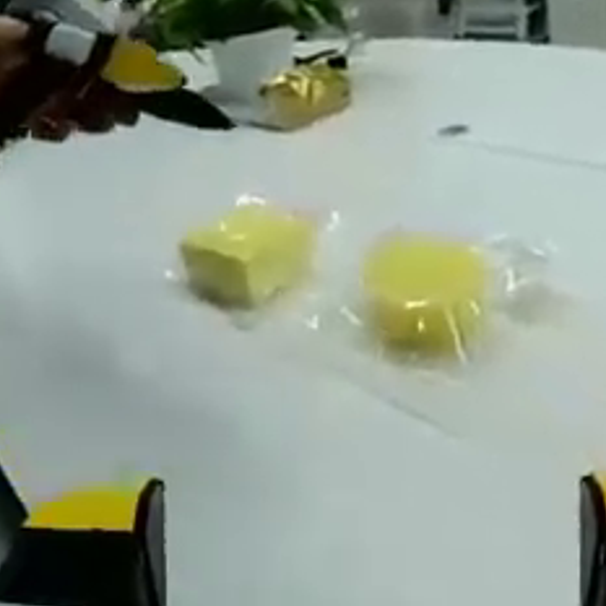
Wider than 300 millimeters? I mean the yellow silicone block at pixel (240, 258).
no
